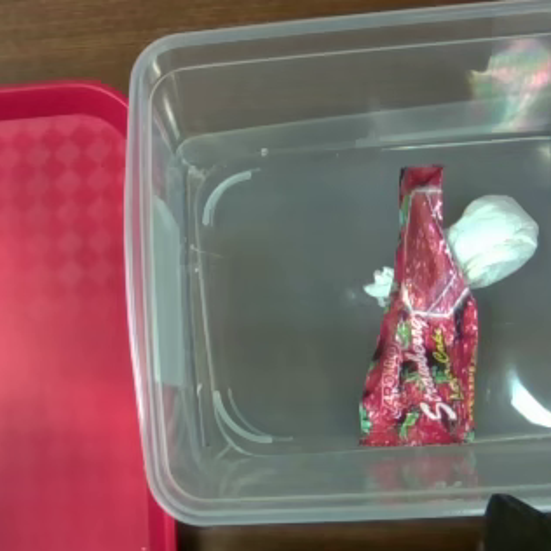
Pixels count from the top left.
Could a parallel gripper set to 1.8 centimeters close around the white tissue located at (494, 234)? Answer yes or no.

No.

